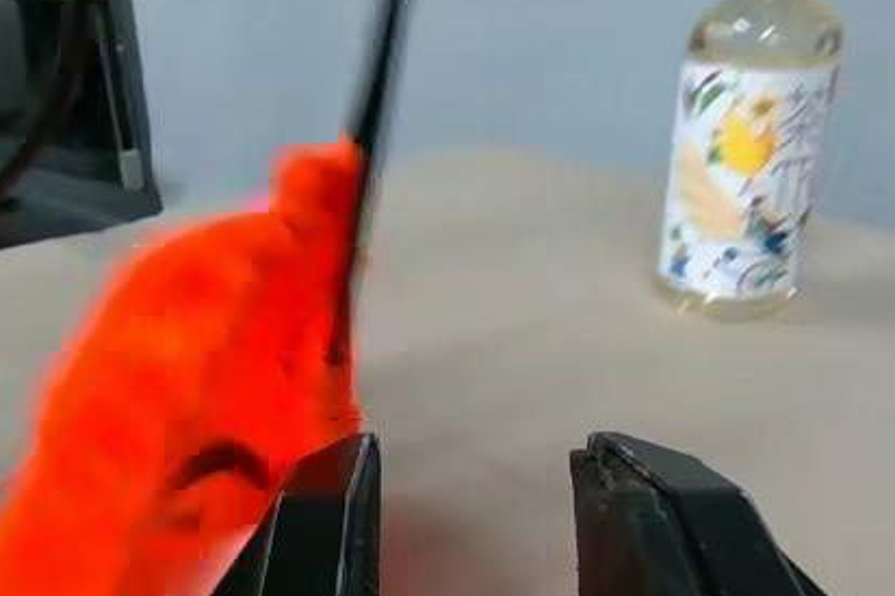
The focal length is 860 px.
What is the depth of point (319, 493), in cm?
7.8
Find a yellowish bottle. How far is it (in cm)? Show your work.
Location: (750, 124)
Edge pixels: (677, 102), (822, 130)
Span in pixels = √((822 − 677)² + (130 − 102)²) = 148 px
True span ≈ 6.5 cm
Distance from the camera = focal length × true span ÷ span in pixels = 860 × 6.5 ÷ 148 = 37.8 cm
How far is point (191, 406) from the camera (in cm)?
12.6
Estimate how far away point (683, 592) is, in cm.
6.6
